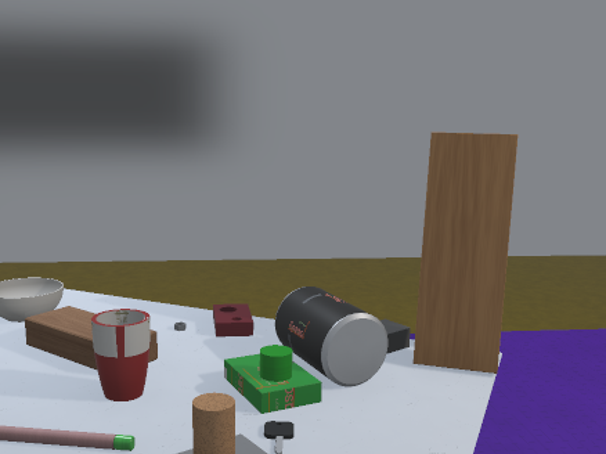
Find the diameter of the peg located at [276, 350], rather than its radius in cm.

3

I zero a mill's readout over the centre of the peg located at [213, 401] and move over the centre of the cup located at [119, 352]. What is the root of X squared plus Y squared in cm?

19

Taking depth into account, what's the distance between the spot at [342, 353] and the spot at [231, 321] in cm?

19

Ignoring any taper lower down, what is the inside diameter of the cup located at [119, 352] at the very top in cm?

4

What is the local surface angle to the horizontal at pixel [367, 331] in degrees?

90

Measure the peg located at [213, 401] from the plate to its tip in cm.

6

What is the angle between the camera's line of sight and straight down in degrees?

79

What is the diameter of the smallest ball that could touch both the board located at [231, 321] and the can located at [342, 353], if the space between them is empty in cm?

6

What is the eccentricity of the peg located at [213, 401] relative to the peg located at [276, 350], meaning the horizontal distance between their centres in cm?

17

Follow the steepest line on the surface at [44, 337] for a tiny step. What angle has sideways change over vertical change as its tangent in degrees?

0

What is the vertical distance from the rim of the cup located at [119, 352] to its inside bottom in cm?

7

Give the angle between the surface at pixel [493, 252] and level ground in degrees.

80

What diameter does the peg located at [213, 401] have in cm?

3

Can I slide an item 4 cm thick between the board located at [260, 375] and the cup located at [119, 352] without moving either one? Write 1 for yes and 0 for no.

1

